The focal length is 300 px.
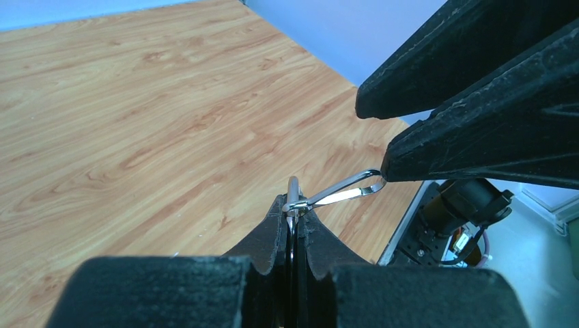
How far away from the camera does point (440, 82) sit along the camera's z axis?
0.091 m

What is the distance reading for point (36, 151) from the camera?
384 mm

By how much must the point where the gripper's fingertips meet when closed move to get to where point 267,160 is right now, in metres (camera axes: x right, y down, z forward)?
(-0.044, -0.028, 0.354)

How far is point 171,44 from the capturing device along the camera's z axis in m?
0.614

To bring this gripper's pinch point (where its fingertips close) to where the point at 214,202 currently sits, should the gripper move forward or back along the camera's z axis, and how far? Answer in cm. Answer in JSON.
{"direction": "forward", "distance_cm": 27.4}

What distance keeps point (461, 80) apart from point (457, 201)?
15.90 inches

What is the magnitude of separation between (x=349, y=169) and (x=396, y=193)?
99mm

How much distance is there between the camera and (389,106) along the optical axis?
0.097 metres

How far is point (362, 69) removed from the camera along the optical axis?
79.1 cm

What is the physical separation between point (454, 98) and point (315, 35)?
2.712 ft

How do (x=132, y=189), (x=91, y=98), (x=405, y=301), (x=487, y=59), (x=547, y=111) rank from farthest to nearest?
(x=91, y=98) > (x=132, y=189) > (x=487, y=59) > (x=547, y=111) > (x=405, y=301)

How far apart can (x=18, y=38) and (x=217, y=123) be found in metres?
0.356

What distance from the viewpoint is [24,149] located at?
1.250 ft

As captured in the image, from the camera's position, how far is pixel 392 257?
1.533ft

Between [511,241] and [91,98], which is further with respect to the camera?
[511,241]

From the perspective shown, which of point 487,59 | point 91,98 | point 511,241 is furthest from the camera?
point 511,241

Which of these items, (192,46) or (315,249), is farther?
(192,46)

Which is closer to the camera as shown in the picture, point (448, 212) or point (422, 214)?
point (448, 212)

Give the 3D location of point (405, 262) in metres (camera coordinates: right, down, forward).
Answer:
(0.176, 0.150, 0.465)

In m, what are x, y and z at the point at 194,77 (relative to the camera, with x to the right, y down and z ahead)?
(-0.195, -0.174, 0.573)

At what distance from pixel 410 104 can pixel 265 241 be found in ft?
0.210

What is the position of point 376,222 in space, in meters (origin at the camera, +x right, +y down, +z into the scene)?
(0.138, 0.093, 0.498)

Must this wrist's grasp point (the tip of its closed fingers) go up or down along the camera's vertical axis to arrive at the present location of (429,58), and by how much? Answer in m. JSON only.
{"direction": "up", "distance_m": 0.049}

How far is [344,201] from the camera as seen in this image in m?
0.503

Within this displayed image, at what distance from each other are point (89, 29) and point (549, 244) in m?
1.020

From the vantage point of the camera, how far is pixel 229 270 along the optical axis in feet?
0.107

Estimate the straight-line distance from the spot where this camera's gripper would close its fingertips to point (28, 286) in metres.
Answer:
0.325
